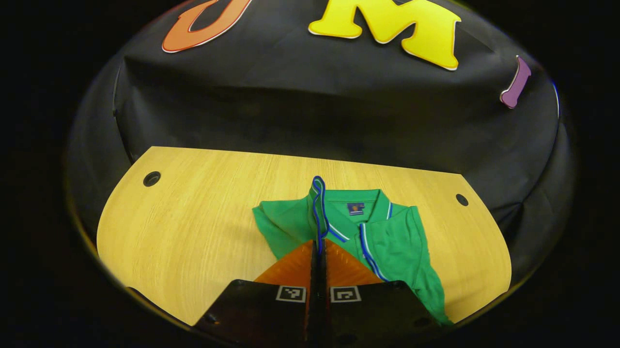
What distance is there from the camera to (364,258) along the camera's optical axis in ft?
0.62

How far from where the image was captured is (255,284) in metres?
0.06

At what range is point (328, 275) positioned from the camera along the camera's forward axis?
0.08m

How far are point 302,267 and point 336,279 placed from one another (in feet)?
0.09

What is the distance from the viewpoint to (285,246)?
0.18m

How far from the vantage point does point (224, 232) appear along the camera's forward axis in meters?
0.19

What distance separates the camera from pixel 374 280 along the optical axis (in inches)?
2.65

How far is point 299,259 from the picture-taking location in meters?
0.10

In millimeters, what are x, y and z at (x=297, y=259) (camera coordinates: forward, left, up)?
(102, 9, -73)

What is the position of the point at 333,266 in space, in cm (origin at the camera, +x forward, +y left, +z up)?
(9.2, -1.7, -7.3)

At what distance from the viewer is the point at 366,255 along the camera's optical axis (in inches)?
7.52

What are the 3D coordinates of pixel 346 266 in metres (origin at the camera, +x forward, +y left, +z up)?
(0.090, -0.026, -0.073)

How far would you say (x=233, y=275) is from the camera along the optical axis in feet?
0.47
